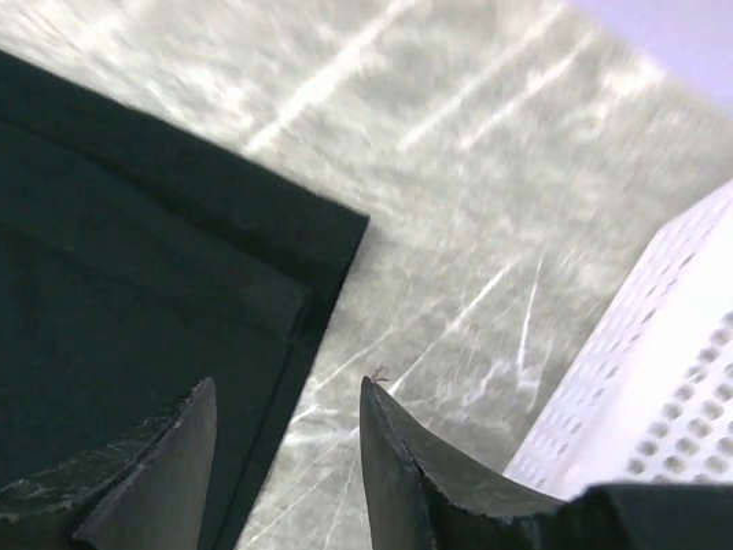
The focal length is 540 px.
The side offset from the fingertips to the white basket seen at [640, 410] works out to 15.2 cm right.
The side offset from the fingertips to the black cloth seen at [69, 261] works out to 9.4 cm left.
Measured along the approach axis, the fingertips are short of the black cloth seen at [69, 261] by 8.3 cm.
